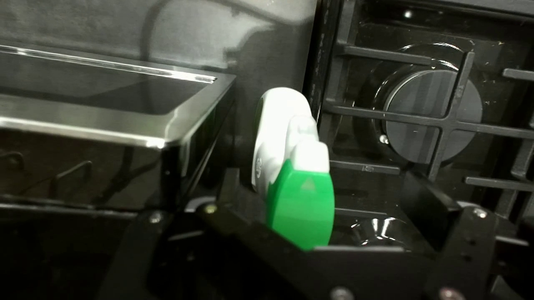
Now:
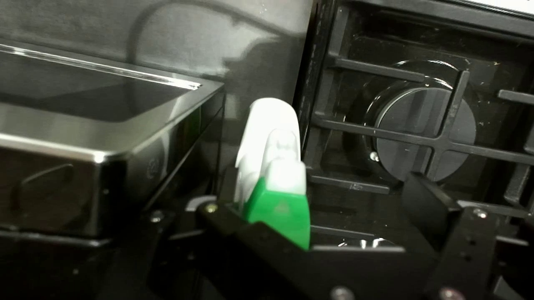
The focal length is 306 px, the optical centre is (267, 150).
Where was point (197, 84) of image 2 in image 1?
[212, 77]
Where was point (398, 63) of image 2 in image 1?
[404, 47]
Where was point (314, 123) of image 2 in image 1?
[325, 109]
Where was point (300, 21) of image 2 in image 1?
[306, 11]
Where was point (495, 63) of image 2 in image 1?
[500, 43]
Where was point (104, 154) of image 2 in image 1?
[164, 141]
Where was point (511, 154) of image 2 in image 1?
[517, 130]
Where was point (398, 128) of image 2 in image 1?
[406, 110]
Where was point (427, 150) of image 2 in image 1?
[435, 130]
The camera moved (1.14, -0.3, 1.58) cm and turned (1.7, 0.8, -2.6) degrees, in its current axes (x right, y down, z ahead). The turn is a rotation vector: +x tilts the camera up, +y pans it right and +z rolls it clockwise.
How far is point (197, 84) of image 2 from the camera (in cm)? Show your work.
Match in image 1: (212, 77)
Lens distortion: small
Corrected for the turn = (212, 77) rotated by (-1.7, -0.8, 2.6) degrees = (211, 84)
Parallax in x = 211 − 197 = 14 px
Pixels from centre = 211 − 267 = -56 px
Depth = (focal length × move right − pixels from centre × move ahead) / parallax = (306 × 1.14 − (-56) × 1.58) / 14 = (348.84 − (-88.48)) / 14 = 437.32 / 14 = 31.2 cm
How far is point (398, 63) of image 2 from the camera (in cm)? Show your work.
Match in image 1: (404, 47)
Lens distortion: small
Corrected for the turn = (404, 47) rotated by (-1.7, -0.8, 2.6) degrees = (402, 64)
Parallax in x = 402 − 398 = 4 px, too small to triangulate
Depth ≈ 35.5 cm
